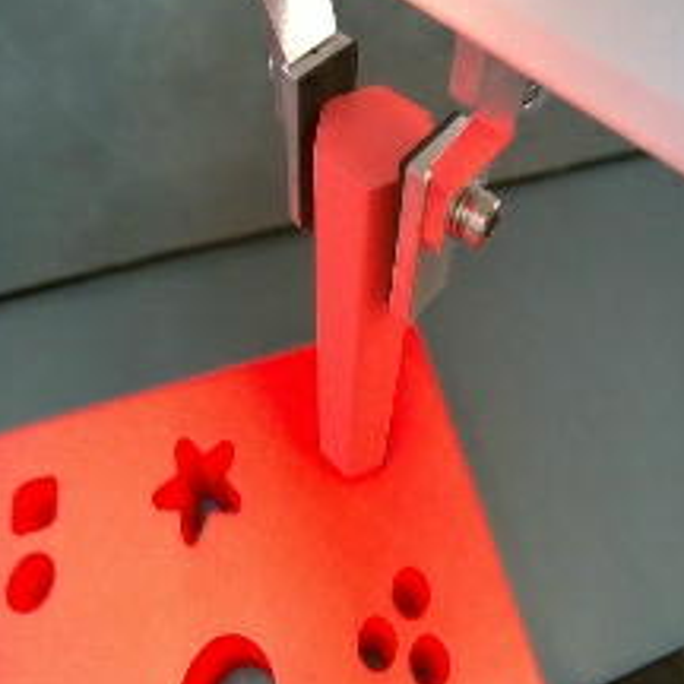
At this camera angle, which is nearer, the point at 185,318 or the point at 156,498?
the point at 156,498

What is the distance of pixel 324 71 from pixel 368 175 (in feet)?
0.09

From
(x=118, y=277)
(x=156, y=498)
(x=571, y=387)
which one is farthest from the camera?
(x=118, y=277)

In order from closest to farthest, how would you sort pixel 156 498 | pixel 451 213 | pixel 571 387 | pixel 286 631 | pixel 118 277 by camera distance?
pixel 451 213 < pixel 286 631 < pixel 156 498 < pixel 571 387 < pixel 118 277

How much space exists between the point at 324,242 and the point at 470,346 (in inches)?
7.51

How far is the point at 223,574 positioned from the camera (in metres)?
0.20

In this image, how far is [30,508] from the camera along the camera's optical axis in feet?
0.70

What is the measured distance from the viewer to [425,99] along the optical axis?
1.170 feet

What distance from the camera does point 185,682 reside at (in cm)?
18.0

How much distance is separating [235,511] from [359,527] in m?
0.06

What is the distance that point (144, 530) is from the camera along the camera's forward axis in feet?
0.66

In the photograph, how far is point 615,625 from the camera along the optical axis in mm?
238

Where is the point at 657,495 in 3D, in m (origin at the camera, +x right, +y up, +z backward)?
(0.170, -0.062, -0.268)

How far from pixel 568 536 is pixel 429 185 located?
20.3 cm

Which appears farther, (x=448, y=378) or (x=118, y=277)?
(x=118, y=277)

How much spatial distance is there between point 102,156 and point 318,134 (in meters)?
0.24

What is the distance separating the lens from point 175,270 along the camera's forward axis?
332mm

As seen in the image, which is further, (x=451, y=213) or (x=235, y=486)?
(x=235, y=486)

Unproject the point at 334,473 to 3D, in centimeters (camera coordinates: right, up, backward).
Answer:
(-0.3, -4.3, -21.6)

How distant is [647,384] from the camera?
0.986 feet

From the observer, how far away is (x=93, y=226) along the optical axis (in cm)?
31.6

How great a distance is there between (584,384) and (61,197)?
1.100 ft

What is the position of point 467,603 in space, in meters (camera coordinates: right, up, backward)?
(0.049, -0.076, -0.193)
